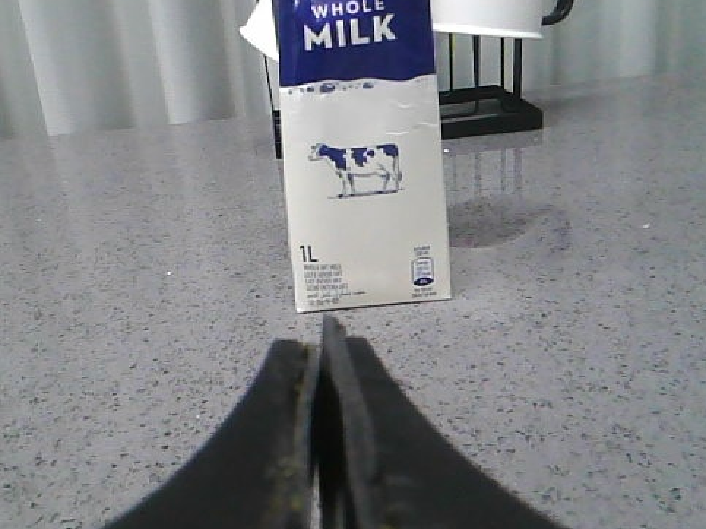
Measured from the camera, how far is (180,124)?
75.4cm

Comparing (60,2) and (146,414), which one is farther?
(60,2)

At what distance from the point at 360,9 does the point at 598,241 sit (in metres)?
0.193

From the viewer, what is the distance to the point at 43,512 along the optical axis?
235 mm

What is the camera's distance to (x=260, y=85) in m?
0.765

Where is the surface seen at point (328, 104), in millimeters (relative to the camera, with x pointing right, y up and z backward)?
(-10, 67, -294)

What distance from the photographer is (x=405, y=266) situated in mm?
333

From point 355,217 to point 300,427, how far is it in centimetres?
23.5

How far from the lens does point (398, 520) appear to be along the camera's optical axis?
6.8 cm

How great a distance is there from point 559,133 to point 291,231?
0.346 m

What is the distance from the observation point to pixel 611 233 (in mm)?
401

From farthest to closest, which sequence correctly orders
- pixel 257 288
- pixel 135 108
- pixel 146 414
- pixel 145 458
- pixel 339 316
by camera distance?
pixel 135 108
pixel 257 288
pixel 339 316
pixel 146 414
pixel 145 458

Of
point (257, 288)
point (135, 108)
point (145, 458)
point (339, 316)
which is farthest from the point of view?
point (135, 108)

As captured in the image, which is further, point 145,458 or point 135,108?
point 135,108

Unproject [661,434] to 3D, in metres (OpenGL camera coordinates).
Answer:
(0.101, -0.056, -0.248)

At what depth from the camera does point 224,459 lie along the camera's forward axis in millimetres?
79

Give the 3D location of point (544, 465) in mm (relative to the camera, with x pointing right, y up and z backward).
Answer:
(61, -64, -239)

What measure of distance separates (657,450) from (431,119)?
0.490 feet

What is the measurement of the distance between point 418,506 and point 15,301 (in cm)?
36.4

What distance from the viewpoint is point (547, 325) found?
317mm

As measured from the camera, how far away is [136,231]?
0.466 meters

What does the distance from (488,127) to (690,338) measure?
339 mm

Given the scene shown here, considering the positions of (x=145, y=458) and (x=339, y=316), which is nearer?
(x=145, y=458)
